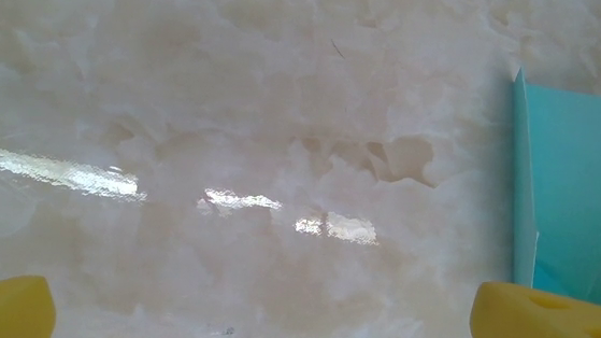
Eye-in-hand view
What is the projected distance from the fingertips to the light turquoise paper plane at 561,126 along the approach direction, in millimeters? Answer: Depth-wise, along the approach, the light turquoise paper plane at 561,126 lies in front of the fingers by 167 millimeters.
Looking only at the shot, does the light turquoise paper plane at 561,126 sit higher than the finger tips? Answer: Yes.
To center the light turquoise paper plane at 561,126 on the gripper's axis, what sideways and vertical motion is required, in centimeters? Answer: The alignment correction needed for the light turquoise paper plane at 561,126 in the gripper's own frame is 18.2 centimeters to the right and 3.0 centimeters down.
